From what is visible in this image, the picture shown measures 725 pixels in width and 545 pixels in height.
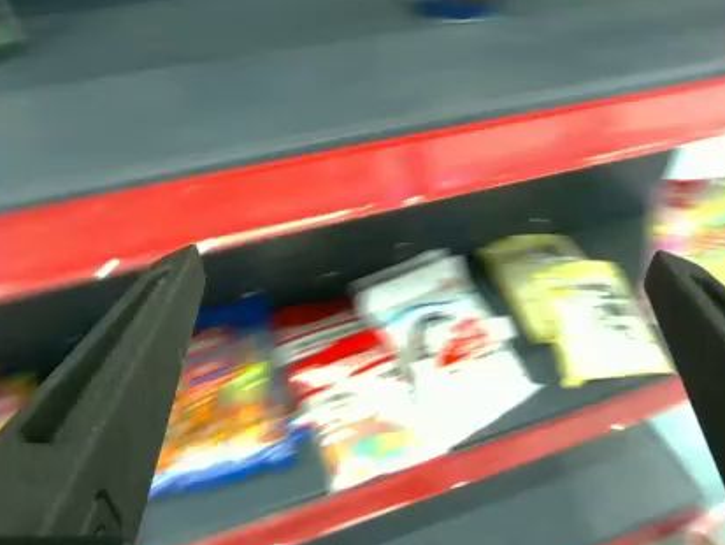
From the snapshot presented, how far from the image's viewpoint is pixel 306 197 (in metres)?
0.330

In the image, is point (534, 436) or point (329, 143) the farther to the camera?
point (534, 436)

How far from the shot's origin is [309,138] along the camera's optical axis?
0.332 meters

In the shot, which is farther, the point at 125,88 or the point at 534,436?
the point at 534,436

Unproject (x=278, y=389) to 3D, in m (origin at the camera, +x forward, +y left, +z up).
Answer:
(0.666, 0.098, -0.138)

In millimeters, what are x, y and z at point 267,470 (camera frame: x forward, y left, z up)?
(614, 102, -215)

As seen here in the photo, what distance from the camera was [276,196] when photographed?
1.069 ft

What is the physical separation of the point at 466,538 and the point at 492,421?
15.23 inches

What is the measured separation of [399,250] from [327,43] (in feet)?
1.338

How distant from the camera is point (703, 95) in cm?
37.5

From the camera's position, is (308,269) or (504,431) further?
(308,269)

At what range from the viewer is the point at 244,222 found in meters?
0.327

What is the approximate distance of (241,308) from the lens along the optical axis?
76.3 centimetres

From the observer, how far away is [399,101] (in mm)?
362

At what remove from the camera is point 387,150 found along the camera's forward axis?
33.2 cm

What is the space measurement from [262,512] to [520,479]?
0.559m

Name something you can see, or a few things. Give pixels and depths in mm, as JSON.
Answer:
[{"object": "snack bags", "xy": [422, 348], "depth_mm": 678}]

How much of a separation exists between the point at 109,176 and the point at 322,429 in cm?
40.5
